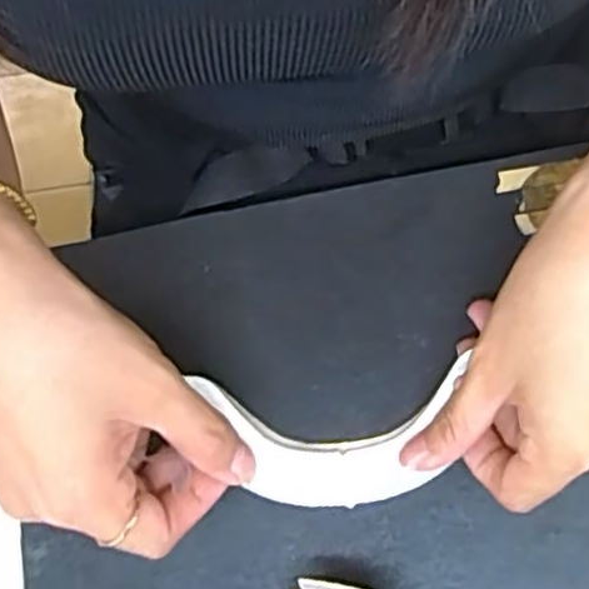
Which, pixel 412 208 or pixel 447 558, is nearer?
pixel 447 558

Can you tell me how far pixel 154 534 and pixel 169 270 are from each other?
0.385 feet

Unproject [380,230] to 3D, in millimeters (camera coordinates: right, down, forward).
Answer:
(40, -29, 364)

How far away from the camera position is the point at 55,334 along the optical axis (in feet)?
0.94

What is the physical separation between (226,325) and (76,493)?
10.1 centimetres

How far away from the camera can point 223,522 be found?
0.34 m

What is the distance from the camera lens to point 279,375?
355 mm

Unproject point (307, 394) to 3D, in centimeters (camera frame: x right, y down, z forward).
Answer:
(0.7, 4.2, 35.1)

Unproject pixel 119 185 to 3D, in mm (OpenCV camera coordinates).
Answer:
(-93, -61, 463)

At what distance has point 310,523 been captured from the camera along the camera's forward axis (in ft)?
1.10

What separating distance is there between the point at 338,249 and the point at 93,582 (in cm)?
16.6

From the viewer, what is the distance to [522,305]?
0.28 metres

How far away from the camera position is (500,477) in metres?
0.30

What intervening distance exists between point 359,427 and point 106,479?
4.05 inches

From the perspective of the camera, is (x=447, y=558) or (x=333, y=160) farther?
(x=333, y=160)

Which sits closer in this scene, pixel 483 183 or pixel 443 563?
pixel 443 563

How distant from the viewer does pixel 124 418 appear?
29.5 centimetres

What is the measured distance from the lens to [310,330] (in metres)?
0.36

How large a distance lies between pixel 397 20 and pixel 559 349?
12.0 centimetres

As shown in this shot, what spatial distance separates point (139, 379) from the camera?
0.30 metres

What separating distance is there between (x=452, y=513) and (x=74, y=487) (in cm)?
14.2
